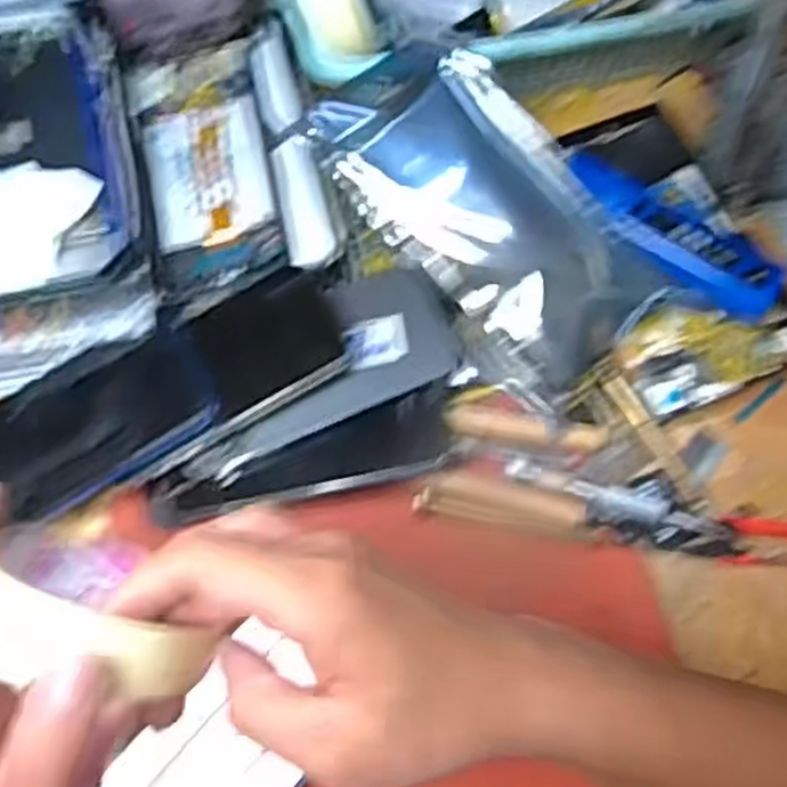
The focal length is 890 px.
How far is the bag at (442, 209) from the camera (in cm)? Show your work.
Edge pixels: (363, 73), (596, 360)
Physical span ≈ 19.7 cm
Span in the image = √((596 - 363)² + (360 - 73)²) = 370 px
Depth = focal length · physical span / span in the image = 890 · 19.7 / 370 = 47.4 cm
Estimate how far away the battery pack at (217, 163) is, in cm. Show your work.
Edge pixels: (195, 108), (220, 244)
Physical span ≈ 7.6 cm
Span in the image = √((220 - 195)² + (244 - 108)²) = 138 px
Depth = focal length · physical span / span in the image = 890 · 7.6 / 138 = 49.0 cm
